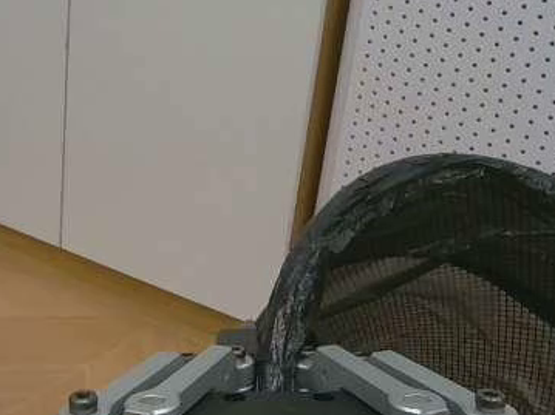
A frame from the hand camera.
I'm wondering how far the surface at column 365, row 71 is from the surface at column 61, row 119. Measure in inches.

Straight line: 18.8 inches.

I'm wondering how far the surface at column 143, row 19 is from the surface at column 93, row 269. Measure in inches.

Straight line: 18.2 inches.

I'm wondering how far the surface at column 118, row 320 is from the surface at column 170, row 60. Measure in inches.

Straight line: 16.2 inches.

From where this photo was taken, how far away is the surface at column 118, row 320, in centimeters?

It's roughly 94.2 centimeters from the lens.

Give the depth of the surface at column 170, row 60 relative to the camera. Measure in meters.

Its depth is about 0.803 meters.

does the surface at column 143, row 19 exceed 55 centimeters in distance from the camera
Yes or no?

Yes.

